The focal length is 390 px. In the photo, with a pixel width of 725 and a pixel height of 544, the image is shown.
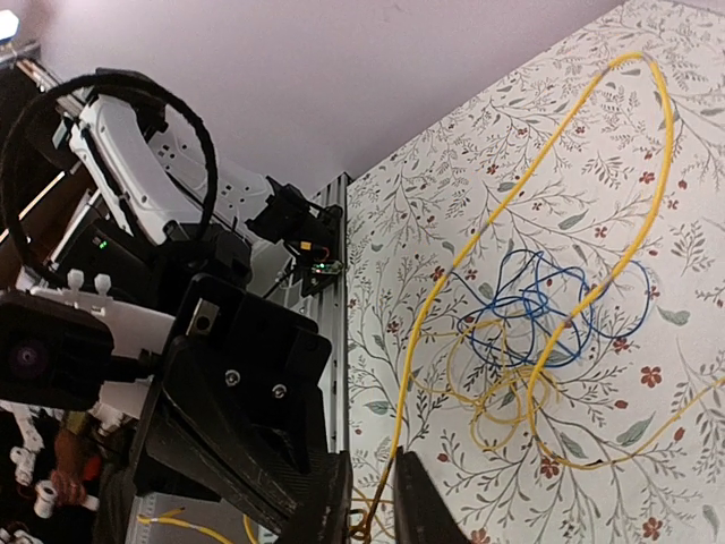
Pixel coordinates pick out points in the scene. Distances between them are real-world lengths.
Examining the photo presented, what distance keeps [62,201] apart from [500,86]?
4.876 meters

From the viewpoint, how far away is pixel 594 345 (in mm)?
257

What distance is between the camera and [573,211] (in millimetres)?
341

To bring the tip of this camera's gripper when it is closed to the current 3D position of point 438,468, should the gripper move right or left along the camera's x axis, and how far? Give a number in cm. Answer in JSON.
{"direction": "right", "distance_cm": 6.0}

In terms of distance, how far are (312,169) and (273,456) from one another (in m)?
0.739

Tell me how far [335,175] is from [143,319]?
0.690m

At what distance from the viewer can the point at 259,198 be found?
52.1 centimetres

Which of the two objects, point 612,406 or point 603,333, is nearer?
point 612,406

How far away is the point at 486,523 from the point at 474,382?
121 millimetres

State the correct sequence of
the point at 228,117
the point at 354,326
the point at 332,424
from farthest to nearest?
the point at 228,117 → the point at 354,326 → the point at 332,424

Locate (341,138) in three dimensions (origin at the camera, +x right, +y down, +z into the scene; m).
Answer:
(-0.045, -0.263, 0.745)

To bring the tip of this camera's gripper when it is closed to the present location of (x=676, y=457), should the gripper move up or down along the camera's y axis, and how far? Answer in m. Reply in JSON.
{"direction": "down", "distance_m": 0.066}

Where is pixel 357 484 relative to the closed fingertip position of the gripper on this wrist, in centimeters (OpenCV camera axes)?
(-0.7, 14.9, 23.1)

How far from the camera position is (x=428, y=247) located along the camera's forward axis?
46.4cm

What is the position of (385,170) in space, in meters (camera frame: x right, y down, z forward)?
(0.039, -0.176, 0.671)

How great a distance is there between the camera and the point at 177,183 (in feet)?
1.398

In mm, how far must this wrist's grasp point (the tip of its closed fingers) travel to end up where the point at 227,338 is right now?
87

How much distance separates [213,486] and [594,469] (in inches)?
9.23

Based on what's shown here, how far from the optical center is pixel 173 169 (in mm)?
417

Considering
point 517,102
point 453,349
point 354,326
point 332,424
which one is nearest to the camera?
point 453,349

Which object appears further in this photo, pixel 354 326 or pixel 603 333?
pixel 354 326

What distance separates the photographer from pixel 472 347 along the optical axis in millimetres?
330

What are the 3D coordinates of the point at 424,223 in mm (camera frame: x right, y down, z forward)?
(79, -60, 499)

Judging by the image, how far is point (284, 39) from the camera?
60.2cm

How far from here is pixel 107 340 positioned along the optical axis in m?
0.115

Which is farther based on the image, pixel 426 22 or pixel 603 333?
pixel 426 22

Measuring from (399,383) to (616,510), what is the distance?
234 millimetres
